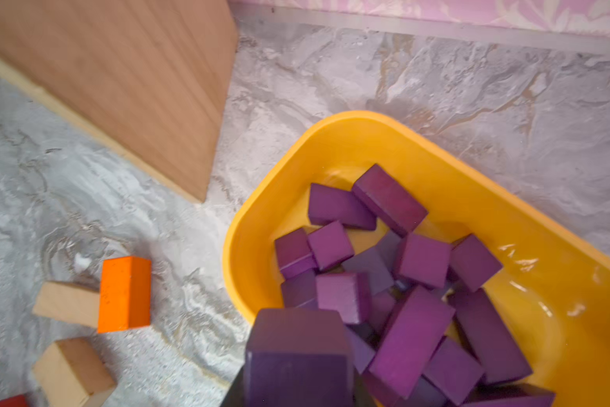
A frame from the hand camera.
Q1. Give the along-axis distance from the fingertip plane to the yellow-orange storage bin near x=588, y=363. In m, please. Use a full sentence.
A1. Ignoring sideways offset, the yellow-orange storage bin near x=588, y=363 is ahead of the fingertips along the approach axis by 0.055 meters.

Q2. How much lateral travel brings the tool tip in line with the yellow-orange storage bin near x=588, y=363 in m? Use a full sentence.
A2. The lateral move that lines the hand up with the yellow-orange storage bin near x=588, y=363 is 0.190 meters right.

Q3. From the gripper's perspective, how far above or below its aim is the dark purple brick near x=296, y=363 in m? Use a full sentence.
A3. For the arm to point straight at the dark purple brick near x=296, y=363, its up/down shift in the gripper's own frame is 0.025 meters up.

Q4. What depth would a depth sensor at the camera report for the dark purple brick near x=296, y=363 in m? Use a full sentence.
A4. The image puts the dark purple brick near x=296, y=363 at a depth of 0.072 meters.

